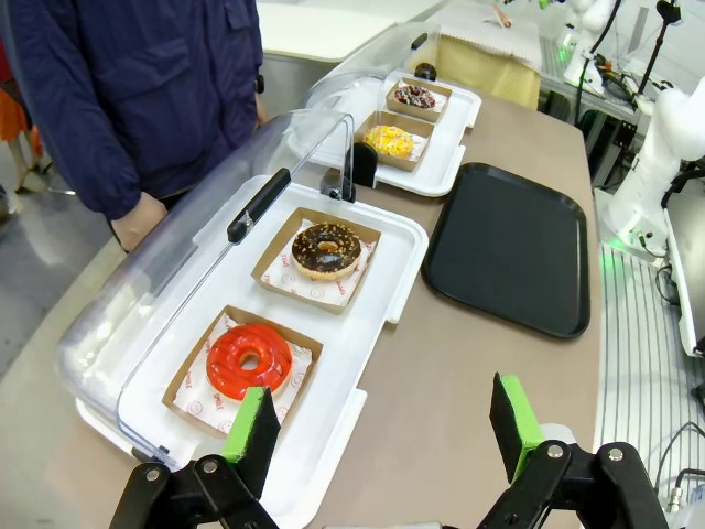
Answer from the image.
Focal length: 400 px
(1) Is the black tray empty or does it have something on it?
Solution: The black tray is empty.
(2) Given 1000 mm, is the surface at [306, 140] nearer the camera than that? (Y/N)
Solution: Y
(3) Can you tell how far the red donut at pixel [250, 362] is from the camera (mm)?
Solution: 434
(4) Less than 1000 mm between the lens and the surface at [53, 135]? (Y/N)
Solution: Y
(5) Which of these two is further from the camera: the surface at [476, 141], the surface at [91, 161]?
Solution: surface at [476, 141]
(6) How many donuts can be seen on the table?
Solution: There are four donuts on the table.
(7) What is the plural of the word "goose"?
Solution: Geese
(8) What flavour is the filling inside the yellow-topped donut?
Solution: I can't tell from the photo what, if anything, is inside that donut.
